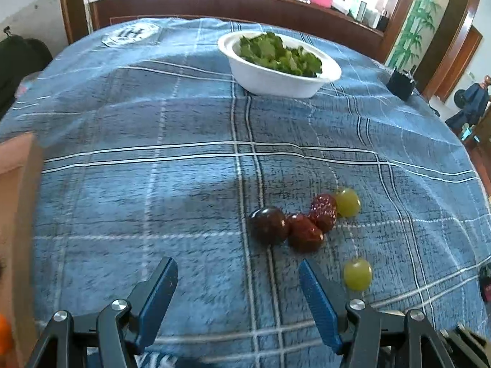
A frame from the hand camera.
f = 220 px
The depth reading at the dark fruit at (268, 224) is 137 mm.
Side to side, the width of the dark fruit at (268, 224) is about 23 mm.
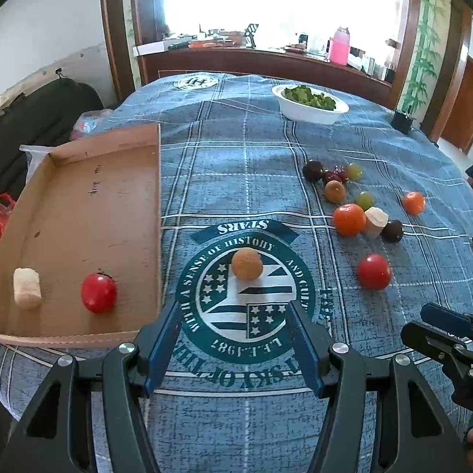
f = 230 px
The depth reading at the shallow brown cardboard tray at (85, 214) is 222 mm.
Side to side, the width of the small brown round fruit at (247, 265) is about 25 mm.
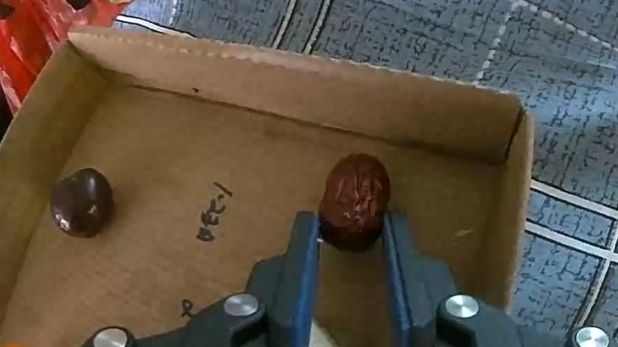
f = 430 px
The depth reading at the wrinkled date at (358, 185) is 127 mm.
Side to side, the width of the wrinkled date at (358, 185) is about 19 mm.
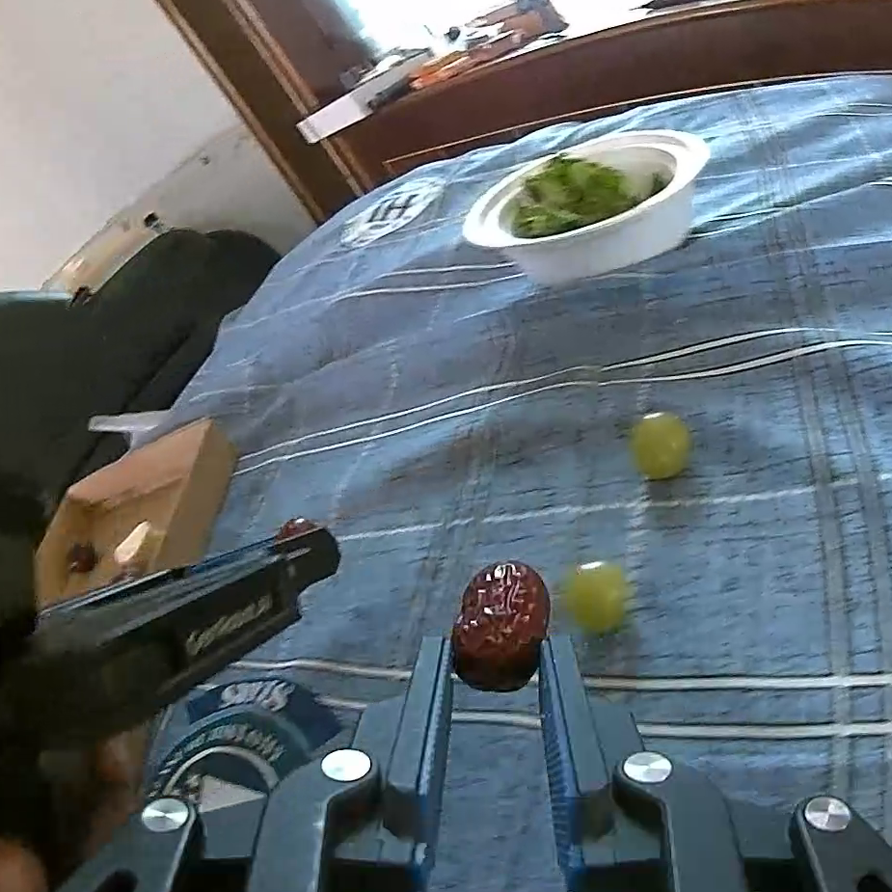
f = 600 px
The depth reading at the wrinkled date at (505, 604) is 127 mm.
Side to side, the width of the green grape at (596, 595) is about 20 mm.
